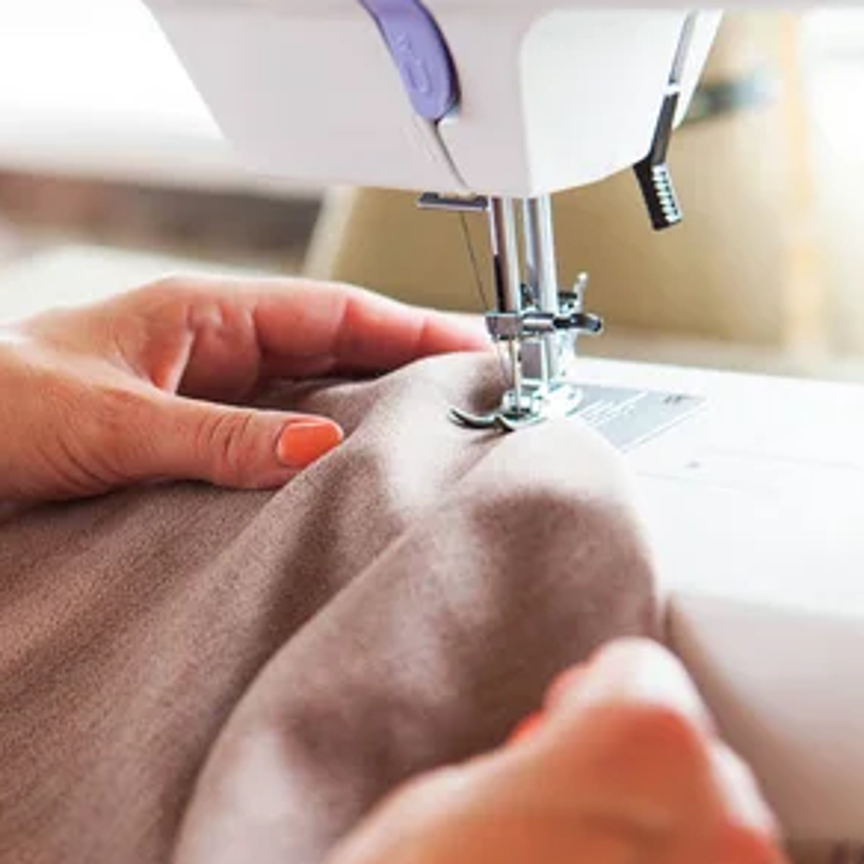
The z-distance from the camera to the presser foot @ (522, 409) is 72 cm.
